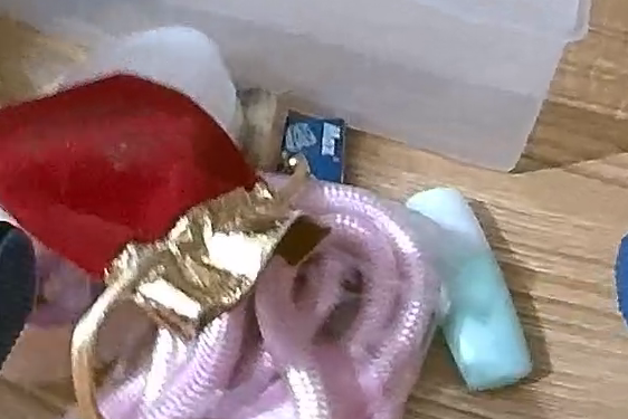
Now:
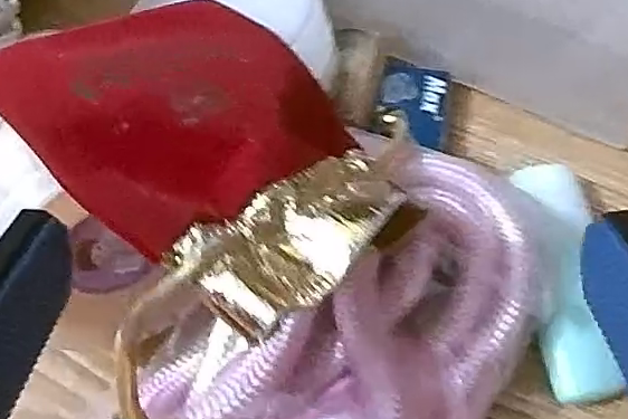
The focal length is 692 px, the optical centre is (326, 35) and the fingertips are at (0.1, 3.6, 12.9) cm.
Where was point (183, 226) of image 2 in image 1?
[120, 245]
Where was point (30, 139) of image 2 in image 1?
out of view
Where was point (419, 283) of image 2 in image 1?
[330, 293]
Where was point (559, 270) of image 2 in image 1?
[456, 275]
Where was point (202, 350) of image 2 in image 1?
[147, 369]
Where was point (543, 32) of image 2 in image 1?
[428, 78]
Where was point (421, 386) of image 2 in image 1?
[343, 381]
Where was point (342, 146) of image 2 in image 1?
[251, 182]
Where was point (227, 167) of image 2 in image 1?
[153, 198]
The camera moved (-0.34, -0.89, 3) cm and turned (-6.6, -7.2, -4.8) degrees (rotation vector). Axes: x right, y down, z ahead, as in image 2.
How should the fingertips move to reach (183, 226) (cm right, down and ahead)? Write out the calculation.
In image 1: (120, 245)
Lens distortion: too large to triangulate
Depth ≈ 12.5 cm
Right of the camera ≈ -2.7 cm
Down from the camera ≈ 3.6 cm
Offset = (right, down, depth) − fingertips = (-2.7, 3.6, 12.5) − (0.1, 3.6, 12.9) = (-2.8, 0.0, -0.4) cm
Between the fingers? maybe
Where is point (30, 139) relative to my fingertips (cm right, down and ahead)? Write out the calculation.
In image 1: out of view, so can't triangulate
Depth ≈ 13.2 cm
Right of the camera ≈ -6.1 cm
Down from the camera ≈ 2.1 cm
Offset = (right, down, depth) − fingertips = (-6.1, 2.1, 13.2) − (0.1, 3.6, 12.9) = (-6.2, -1.5, 0.3) cm
Between the fingers? no
